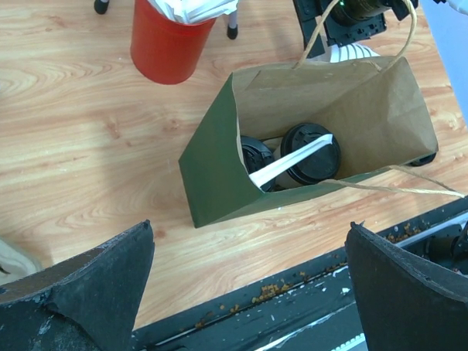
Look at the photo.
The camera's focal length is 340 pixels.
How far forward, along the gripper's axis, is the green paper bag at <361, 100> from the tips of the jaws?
Roughly 26.8 centimetres
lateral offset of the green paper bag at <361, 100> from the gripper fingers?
Right: 13.7 centimetres
